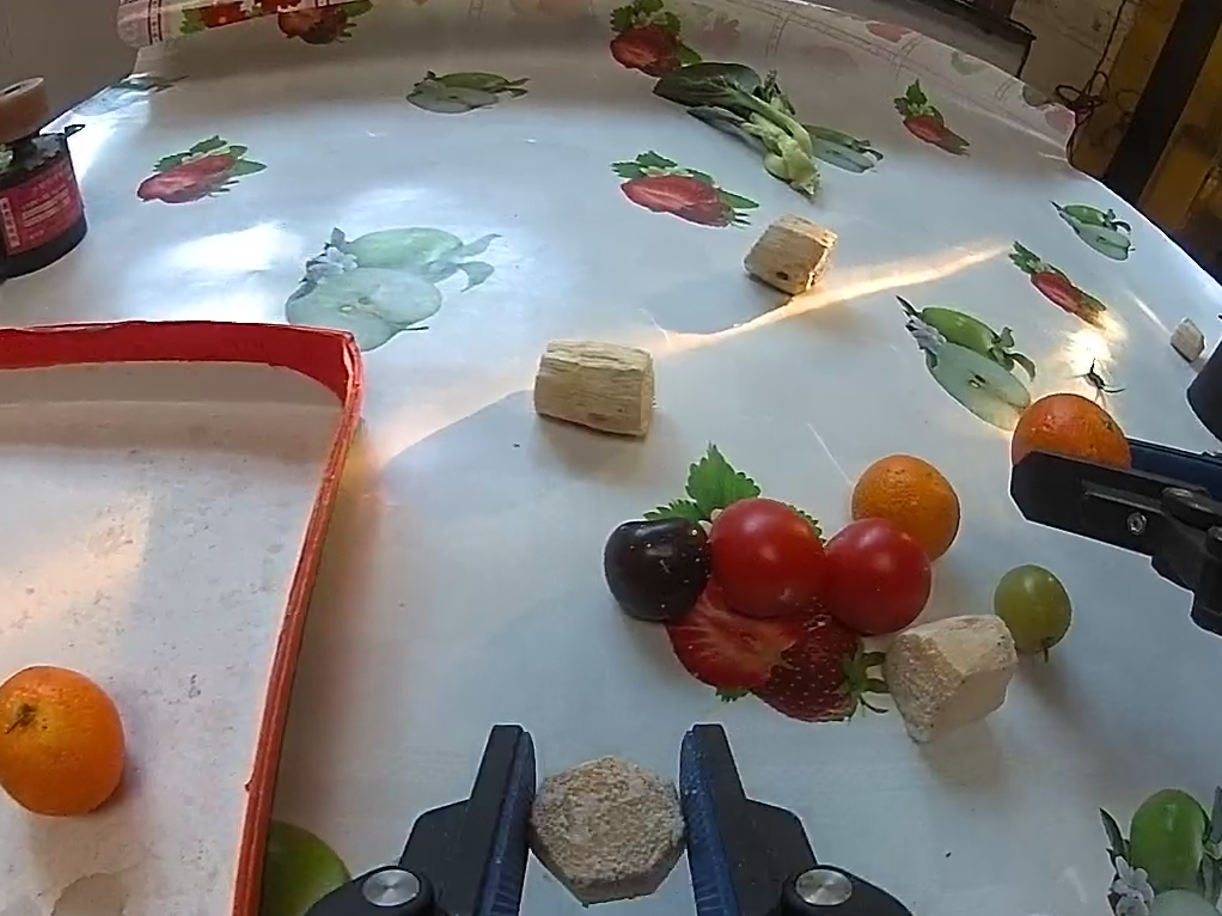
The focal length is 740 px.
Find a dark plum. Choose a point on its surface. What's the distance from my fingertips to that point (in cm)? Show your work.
Where the fingertips would meet: at (601, 749), depth ≈ 13.1 cm
Dark plum: at (657, 568), depth ≈ 18.3 cm
Ahead = object depth - fingertip depth = 18.3 - 13.1 = 5.2 cm
Right of the fingertips ≈ 1.4 cm
Down from the fingertips ≈ -3.2 cm
Distance = sqrt(ahead^2 + right^2 + down^2) = sqrt(5.2^2 + 1.4^2 + (-3.2)^2) = 6.3 cm
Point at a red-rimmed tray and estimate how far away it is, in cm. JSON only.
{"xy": [306, 539], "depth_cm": 16.0}
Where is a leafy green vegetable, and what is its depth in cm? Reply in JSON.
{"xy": [762, 120], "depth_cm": 41.6}
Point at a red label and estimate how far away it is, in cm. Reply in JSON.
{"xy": [25, 211], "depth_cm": 23.7}
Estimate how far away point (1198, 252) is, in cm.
99.5
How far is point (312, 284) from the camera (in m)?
0.268
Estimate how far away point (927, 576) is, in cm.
19.4
